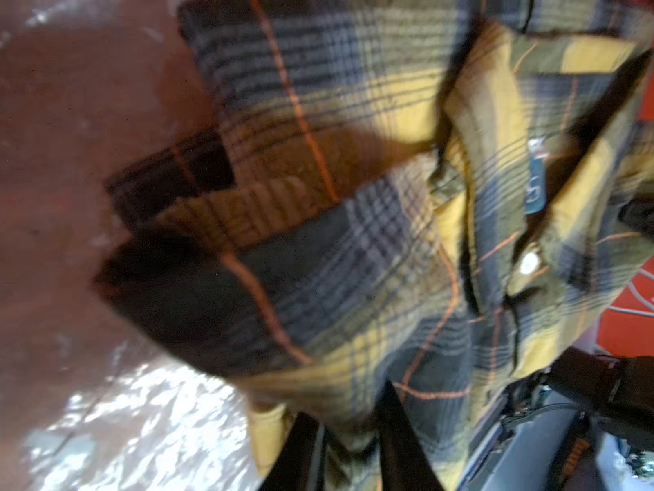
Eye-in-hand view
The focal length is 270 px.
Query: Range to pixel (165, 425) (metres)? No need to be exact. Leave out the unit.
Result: 0.11
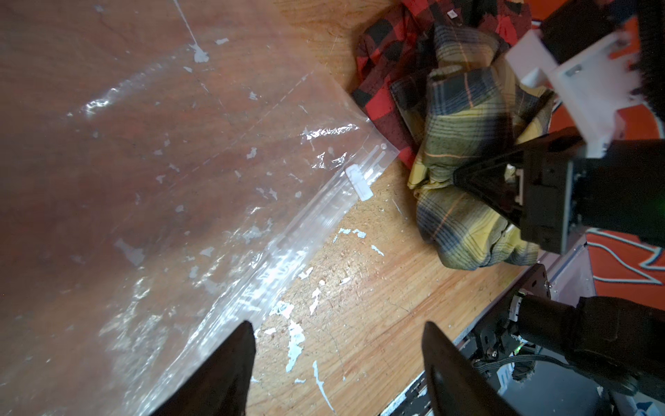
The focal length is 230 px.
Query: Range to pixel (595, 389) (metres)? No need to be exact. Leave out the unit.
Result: 0.50
